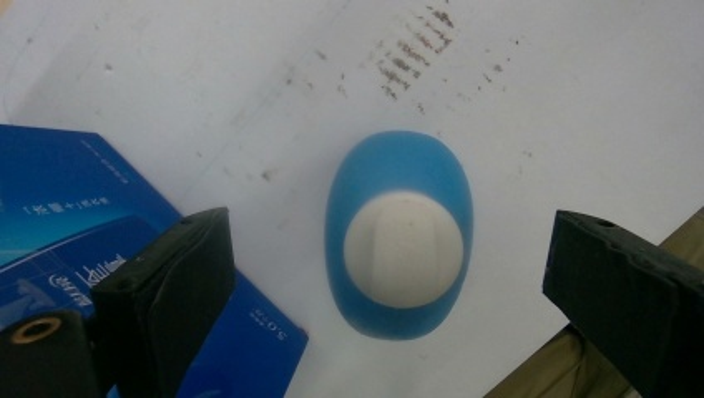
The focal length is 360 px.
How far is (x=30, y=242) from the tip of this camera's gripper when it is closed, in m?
0.177

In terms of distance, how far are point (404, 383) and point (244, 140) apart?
0.793ft

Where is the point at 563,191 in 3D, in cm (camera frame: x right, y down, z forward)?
(16.2, -0.6, 27.5)

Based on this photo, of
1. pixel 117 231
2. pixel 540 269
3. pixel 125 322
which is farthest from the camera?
pixel 540 269

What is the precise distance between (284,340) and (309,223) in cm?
9.2

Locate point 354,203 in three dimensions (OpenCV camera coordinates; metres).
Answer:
(0.001, 0.001, 0.105)

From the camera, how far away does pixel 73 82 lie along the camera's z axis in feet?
0.961

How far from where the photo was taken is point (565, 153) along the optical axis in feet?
0.893

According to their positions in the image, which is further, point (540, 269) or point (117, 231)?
point (540, 269)

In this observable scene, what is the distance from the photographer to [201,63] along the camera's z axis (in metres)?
0.283

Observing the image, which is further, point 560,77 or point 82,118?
point 82,118

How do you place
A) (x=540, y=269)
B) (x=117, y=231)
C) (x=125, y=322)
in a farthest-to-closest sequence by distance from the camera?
(x=540, y=269), (x=117, y=231), (x=125, y=322)

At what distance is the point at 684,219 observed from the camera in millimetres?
271

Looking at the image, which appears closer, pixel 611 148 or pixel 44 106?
pixel 611 148

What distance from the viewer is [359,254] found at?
96 mm

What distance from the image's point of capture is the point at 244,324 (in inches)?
9.91

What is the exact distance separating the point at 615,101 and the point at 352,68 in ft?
0.646

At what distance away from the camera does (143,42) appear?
0.285 m

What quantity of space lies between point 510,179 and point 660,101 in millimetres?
120

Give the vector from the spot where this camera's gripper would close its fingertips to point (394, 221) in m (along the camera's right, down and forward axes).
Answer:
(0.001, -0.002, -0.023)

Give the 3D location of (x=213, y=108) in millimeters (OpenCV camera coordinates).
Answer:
(-111, -73, 287)

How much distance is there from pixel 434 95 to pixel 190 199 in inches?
8.38

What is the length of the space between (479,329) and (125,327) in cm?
28.5

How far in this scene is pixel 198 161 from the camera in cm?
29.2

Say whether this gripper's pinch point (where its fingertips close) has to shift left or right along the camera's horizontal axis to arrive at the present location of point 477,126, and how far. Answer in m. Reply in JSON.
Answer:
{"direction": "right", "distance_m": 0.086}

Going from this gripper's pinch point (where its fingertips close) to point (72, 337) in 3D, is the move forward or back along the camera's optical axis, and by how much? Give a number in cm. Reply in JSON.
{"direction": "back", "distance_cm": 5.7}

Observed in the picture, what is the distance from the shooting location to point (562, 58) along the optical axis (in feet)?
0.866
